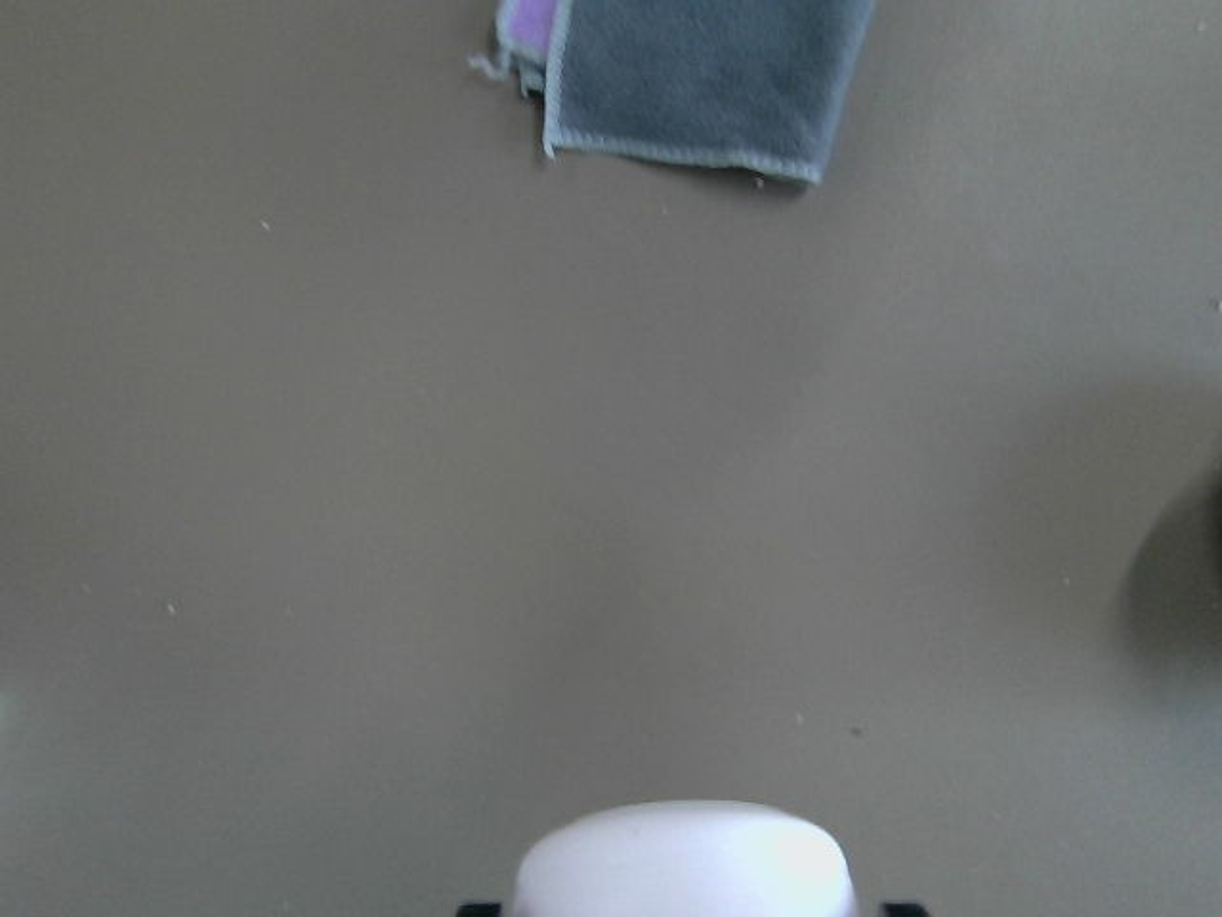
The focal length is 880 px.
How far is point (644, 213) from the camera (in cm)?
33.7
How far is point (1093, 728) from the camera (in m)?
0.36
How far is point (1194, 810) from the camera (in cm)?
35.8
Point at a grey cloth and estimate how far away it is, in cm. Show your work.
Position in the image: (676, 81)
Edge pixels: (549, 78), (846, 91)
Size in pixels = √((846 - 549)² + (91 - 78)²) = 297 px
Physical size ≈ 10.8 cm
Depth = focal length × physical size / size in pixels = 880 × 10.8 / 297 = 32.0 cm
